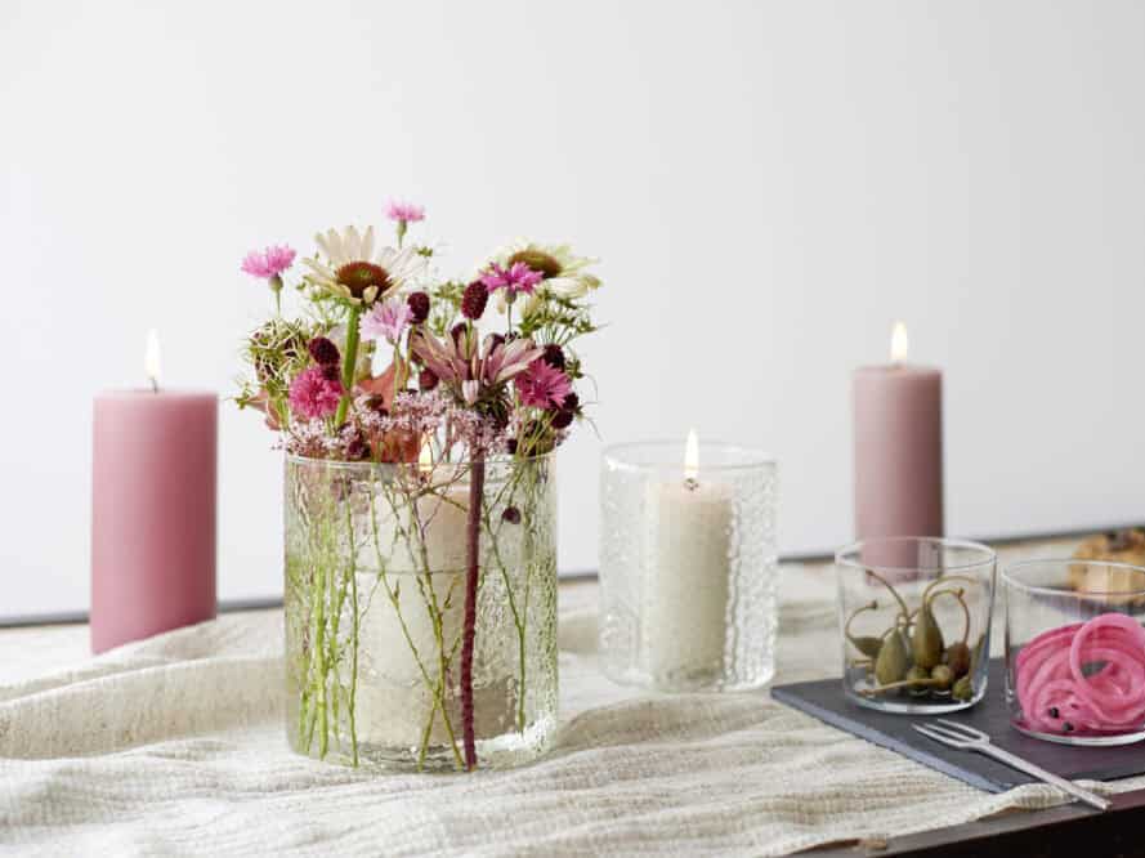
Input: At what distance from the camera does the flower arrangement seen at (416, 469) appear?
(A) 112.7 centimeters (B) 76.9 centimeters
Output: A
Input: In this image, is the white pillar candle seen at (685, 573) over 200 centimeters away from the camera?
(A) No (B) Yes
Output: A
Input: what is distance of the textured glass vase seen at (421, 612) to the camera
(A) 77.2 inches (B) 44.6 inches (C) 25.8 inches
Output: B
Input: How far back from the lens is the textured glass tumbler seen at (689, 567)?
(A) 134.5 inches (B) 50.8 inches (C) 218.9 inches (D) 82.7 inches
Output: B
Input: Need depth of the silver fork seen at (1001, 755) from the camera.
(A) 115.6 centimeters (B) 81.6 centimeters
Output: A
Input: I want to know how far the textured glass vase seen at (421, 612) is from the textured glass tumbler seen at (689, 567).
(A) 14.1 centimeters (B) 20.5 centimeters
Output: B
